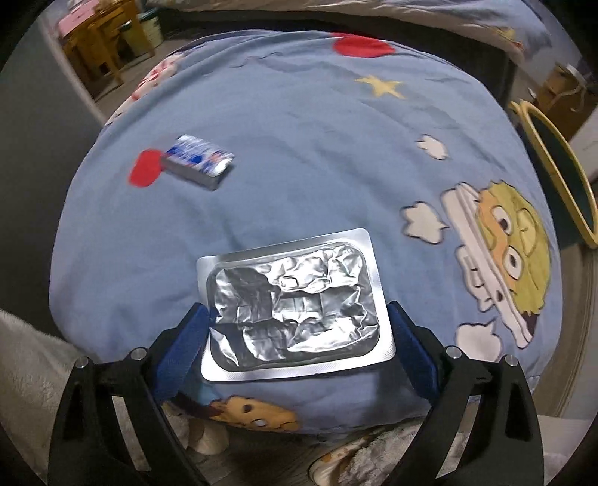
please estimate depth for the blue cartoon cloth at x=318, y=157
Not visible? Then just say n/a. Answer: The blue cartoon cloth at x=318, y=157 sits 15.0 centimetres from the camera.
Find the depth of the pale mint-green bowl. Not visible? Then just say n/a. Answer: n/a
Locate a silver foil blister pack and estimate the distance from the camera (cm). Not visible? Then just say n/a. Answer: x=295, y=303, 10.7 centimetres
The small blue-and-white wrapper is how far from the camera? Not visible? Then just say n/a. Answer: The small blue-and-white wrapper appears at a camera distance of 13.9 centimetres.
